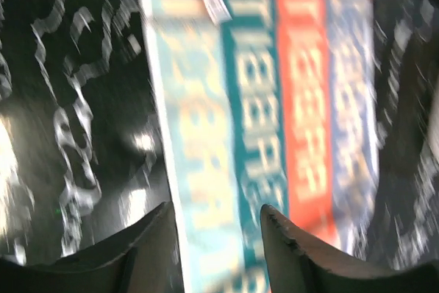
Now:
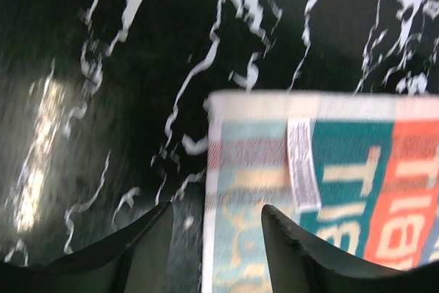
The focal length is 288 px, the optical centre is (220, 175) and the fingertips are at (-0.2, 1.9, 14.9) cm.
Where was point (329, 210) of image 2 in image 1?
[240, 33]
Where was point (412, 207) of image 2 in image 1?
[308, 41]
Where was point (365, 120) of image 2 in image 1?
out of view
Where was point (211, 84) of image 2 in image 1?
out of view
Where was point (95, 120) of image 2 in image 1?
out of view
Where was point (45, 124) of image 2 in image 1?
out of view
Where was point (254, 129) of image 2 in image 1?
out of view
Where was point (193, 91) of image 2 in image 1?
out of view
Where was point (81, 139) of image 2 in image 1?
out of view
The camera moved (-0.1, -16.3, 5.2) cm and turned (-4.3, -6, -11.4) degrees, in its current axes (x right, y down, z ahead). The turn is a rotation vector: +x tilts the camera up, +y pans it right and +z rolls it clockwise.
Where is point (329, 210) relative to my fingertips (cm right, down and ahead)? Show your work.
In image 1: (240, 33)
Lens distortion: small
Corrected for the turn = (240, 33) rotated by (4.3, 6, 11.4) degrees = (304, 13)
Parallax in y = 13 − 210 = -197 px
Pixels from centre = 13 − 175 = -162 px
Depth = (focal length × move down − pixels from centre × move ahead) ÷ parallax = (288 × (-16.3) − (-162) × 5.2) ÷ (-197) = (-4694.4 − (-842.4)) ÷ (-197) = -3852 ÷ (-197) = 19.6 cm
Right of the camera = (x − centre x) × depth ÷ focal length = (329 − 220) × 19.6 ÷ 288 = 7.4 cm
Down from the camera = (y − centre y) × depth ÷ focal length = (210 − 175) × 19.6 ÷ 288 = 2.4 cm
Offset = (right, down, depth) − fingertips = (7.4, 2.4, 19.6) − (-0.2, 1.9, 14.9) = (7.6, 0.5, 4.7) cm
Would closing now pinch that exact spot? no
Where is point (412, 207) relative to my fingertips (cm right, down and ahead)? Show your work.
In image 1: (308, 41)
Lens distortion: small
Corrected for the turn = (308, 41) rotated by (4.3, 6, 11.4) degrees = (376, 32)
Parallax in y = 32 − 207 = -175 px
Pixels from centre = 32 − 175 = -143 px
Depth = (focal length × move down − pixels from centre × move ahead) ÷ parallax = (288 × (-16.3) − (-143) × 5.2) ÷ (-175) = (-4694.4 − (-743.6)) ÷ (-175) = -3950.8 ÷ (-175) = 22.6 cm
Right of the camera ≈ 15.2 cm
Down from the camera ≈ 2.6 cm
Offset = (right, down, depth) − fingertips = (15.2, 2.6, 22.6) − (-0.2, 1.9, 14.9) = (15.4, 0.7, 7.7) cm
Would closing now pinch that exact spot? no
